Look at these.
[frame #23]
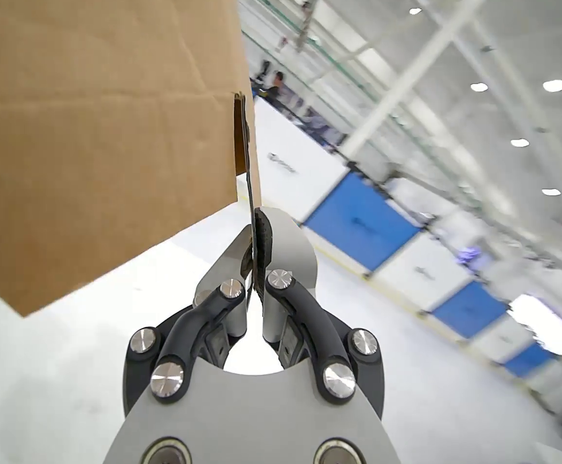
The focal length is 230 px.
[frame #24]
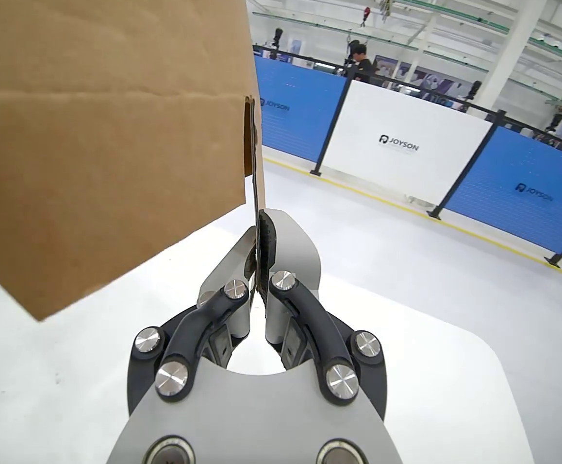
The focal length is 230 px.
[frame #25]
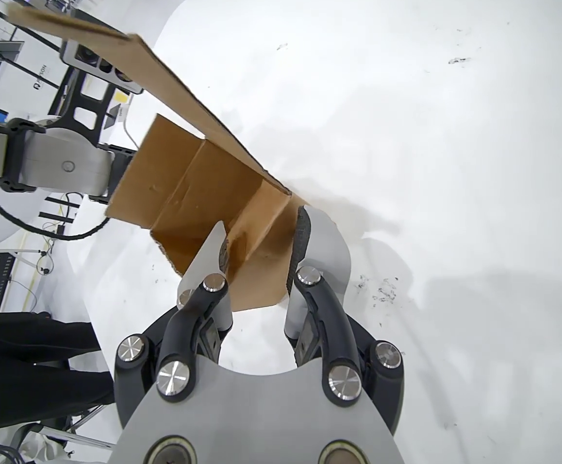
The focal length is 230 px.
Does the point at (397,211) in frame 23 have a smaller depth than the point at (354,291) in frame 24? no
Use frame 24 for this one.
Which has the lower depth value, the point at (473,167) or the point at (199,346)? point at (199,346)
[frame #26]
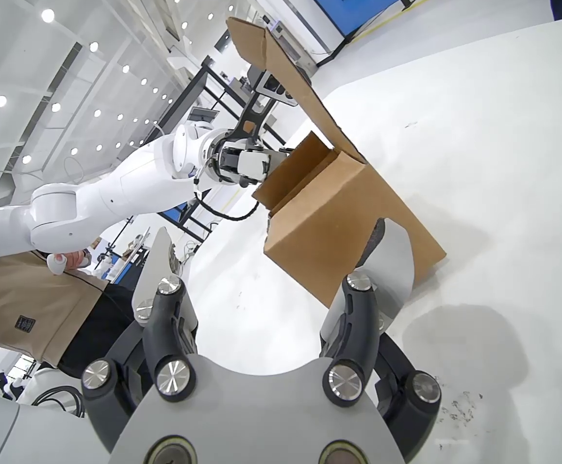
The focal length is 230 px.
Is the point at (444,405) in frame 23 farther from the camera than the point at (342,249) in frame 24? yes
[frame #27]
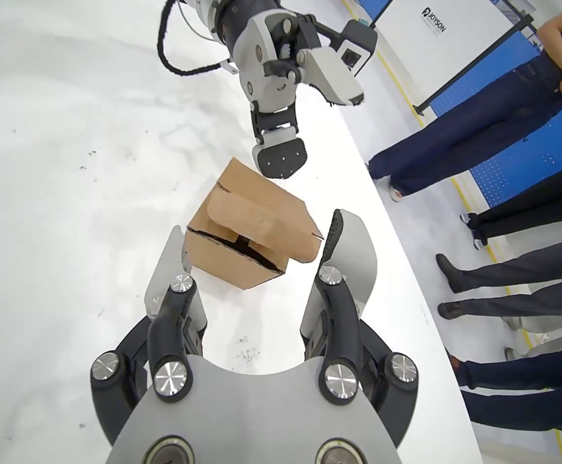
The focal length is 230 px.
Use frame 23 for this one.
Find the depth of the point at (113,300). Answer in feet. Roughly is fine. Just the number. 1
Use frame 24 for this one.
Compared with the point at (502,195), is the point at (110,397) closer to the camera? yes
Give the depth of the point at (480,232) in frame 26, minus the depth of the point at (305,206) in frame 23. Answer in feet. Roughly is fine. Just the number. -10
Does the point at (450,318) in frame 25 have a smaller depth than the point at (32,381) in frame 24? yes
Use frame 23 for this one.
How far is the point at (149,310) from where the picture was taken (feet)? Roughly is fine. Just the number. 1
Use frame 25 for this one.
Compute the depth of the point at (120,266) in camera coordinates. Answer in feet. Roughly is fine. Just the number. 1
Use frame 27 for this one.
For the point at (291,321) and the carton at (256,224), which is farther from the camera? point at (291,321)
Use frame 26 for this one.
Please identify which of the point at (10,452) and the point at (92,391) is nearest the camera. point at (92,391)
